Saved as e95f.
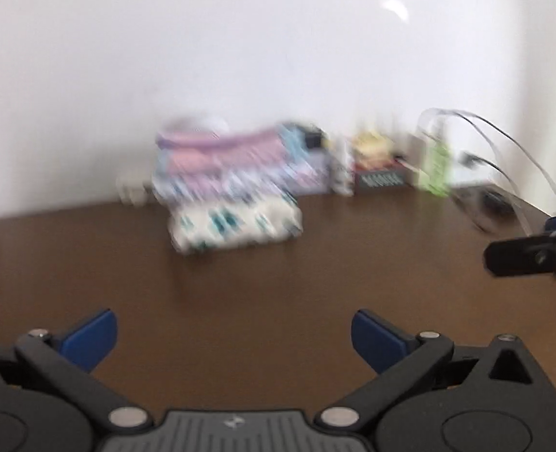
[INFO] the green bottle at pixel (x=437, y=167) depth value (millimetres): 588
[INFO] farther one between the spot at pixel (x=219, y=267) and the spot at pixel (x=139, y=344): spot at pixel (x=219, y=267)
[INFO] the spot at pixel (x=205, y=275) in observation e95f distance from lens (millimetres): 415
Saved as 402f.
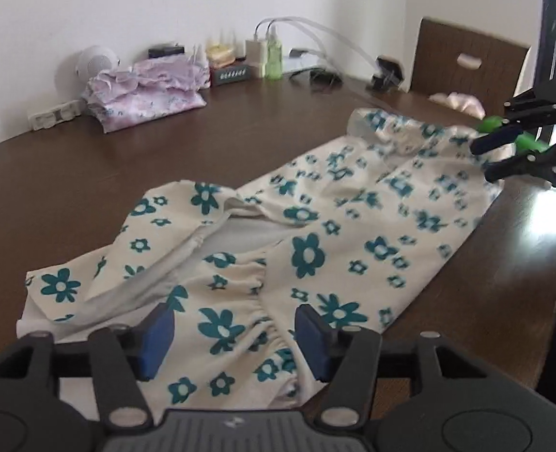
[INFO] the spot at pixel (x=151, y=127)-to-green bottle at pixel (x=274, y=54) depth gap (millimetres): 237
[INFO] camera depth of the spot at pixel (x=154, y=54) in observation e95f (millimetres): 492
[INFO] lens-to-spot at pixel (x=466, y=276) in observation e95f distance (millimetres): 406
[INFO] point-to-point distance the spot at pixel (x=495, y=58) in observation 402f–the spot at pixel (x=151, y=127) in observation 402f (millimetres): 1020
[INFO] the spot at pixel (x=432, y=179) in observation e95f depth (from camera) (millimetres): 596
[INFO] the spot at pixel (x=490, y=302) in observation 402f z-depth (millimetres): 247
